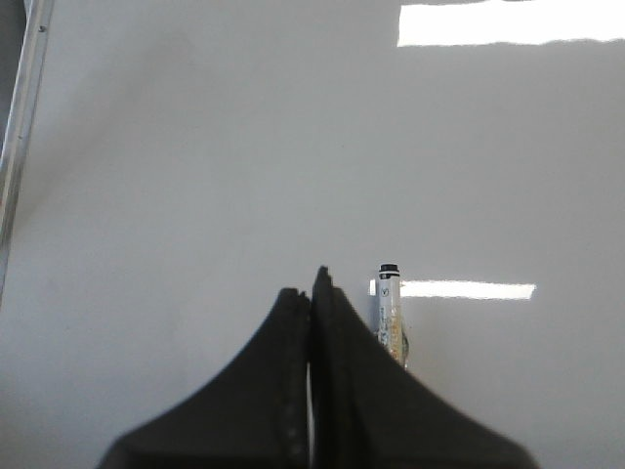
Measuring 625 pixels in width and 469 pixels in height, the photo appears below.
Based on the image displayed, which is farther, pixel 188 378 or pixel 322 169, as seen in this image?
pixel 322 169

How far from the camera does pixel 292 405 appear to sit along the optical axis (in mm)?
71

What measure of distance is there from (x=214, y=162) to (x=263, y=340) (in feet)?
1.09

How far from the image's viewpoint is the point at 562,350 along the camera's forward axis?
359mm

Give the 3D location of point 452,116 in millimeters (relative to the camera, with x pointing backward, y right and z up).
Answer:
(-409, 119, 82)

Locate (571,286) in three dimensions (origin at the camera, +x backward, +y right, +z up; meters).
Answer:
(-0.369, 0.198, -0.057)

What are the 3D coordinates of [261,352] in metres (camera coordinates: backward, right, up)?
(-0.089, -0.010, -0.026)

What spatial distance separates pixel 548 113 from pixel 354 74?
16.6 centimetres

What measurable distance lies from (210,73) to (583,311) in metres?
0.36

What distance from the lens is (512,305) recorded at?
1.208 ft

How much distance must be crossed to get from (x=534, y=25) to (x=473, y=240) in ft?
0.67

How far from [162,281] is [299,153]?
0.15m

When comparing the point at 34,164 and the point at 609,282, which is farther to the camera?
the point at 34,164

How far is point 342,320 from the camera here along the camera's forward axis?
10.1cm

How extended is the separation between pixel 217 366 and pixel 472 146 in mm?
272

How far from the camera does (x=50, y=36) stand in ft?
1.51

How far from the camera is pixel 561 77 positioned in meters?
0.41

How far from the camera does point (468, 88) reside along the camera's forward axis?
0.41 metres

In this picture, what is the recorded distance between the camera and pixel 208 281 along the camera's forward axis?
385 mm

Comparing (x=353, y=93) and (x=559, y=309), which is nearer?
(x=559, y=309)

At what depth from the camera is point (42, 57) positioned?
1.492 ft
